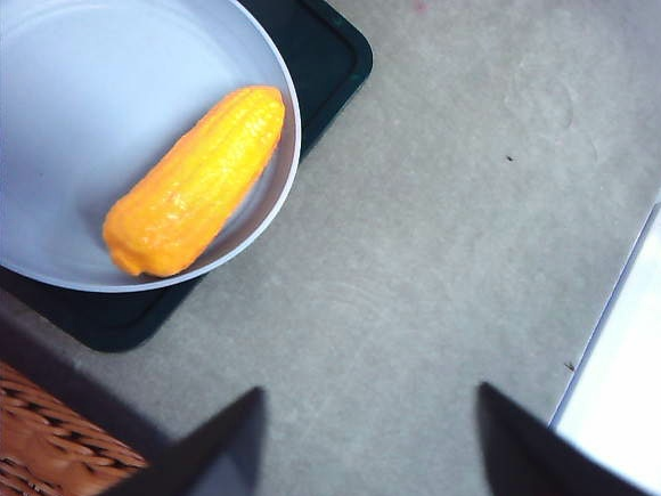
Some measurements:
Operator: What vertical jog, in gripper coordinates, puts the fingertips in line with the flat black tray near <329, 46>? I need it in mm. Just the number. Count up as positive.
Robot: 93
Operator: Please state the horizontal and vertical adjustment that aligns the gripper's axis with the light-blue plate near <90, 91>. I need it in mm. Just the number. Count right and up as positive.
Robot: (-169, 64)
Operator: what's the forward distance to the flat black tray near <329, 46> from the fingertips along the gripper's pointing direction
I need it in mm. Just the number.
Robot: 293
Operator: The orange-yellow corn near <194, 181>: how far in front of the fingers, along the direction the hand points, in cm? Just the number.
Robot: 16.4
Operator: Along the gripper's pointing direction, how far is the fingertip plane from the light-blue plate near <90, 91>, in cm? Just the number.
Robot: 22.3
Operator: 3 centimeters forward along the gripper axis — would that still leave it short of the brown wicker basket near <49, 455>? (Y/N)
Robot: Y
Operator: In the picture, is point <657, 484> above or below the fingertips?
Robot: below
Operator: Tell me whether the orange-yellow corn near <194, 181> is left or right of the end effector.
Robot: left
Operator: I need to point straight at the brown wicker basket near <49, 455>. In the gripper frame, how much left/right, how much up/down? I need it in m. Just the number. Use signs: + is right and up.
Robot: (-0.143, -0.083)
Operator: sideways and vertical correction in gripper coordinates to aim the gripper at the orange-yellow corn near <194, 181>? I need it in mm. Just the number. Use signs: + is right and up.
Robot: (-93, 22)
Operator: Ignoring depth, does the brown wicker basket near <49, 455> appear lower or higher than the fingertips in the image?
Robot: lower
